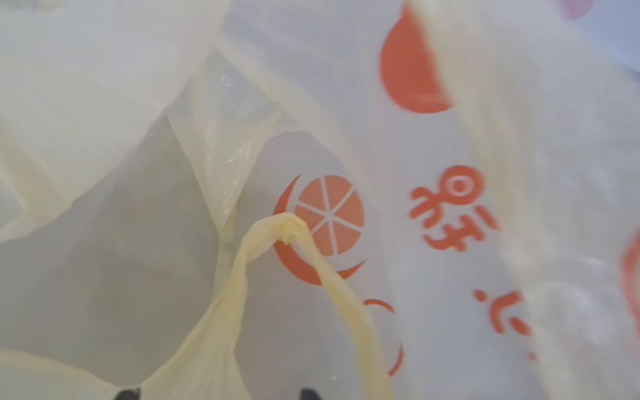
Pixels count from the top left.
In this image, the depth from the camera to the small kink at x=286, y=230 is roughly 27cm.
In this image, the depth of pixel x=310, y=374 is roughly 25cm.
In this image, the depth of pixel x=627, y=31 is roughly 44cm.
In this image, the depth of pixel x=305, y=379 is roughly 25cm.
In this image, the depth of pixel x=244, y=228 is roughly 26cm.
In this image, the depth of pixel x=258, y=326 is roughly 25cm.
